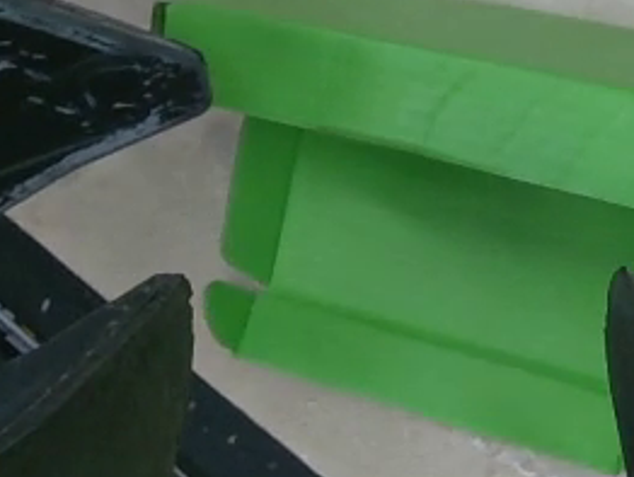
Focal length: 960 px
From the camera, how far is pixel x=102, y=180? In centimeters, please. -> 33.9
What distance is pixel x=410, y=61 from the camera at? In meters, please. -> 0.205
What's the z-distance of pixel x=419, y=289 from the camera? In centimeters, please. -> 29.4
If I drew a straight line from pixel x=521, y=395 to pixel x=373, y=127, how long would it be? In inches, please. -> 4.4
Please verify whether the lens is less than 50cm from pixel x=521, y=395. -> yep
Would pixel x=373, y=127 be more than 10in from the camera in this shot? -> nope
